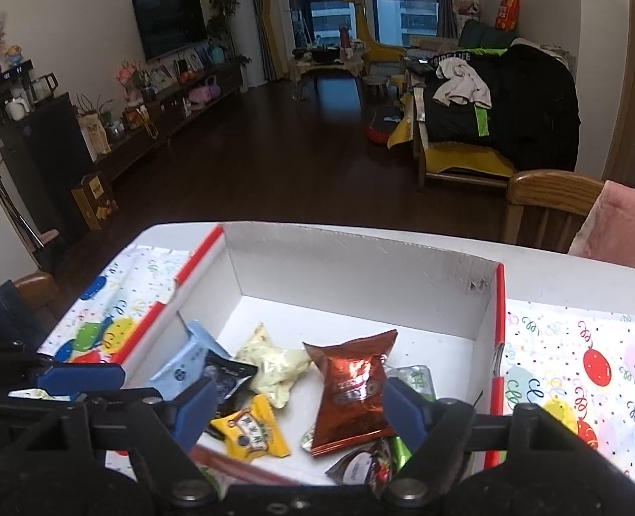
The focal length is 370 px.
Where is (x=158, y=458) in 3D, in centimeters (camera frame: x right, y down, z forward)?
(-3.1, 3.9, 5.9)

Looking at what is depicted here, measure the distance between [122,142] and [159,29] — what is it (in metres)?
1.491

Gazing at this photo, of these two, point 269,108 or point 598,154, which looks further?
point 269,108

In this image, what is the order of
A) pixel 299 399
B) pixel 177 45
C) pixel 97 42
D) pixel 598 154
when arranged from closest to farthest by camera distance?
pixel 299 399
pixel 598 154
pixel 97 42
pixel 177 45

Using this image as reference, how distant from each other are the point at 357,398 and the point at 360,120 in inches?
115.27

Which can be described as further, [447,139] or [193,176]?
[193,176]

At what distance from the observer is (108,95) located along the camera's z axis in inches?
96.57

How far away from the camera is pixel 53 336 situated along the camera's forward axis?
413 millimetres

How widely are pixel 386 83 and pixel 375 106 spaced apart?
640mm

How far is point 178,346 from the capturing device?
0.322 m

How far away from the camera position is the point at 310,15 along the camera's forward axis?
13.168 feet

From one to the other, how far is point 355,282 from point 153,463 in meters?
0.314

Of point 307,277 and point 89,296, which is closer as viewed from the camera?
point 307,277

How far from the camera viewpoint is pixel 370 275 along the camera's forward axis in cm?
35.2

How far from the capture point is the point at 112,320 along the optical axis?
16.61 inches

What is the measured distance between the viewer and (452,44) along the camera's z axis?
3.421m

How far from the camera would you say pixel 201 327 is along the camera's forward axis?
33.3cm

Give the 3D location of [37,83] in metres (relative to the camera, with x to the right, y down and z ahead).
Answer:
(-1.736, -1.182, 1.631)

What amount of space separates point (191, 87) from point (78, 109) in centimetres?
130.5

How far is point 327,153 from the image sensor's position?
244.3 cm

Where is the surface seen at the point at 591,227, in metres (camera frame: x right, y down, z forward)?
(0.547, -0.078, 0.584)

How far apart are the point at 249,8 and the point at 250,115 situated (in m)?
1.766

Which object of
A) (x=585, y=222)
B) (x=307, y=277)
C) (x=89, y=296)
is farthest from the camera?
(x=585, y=222)
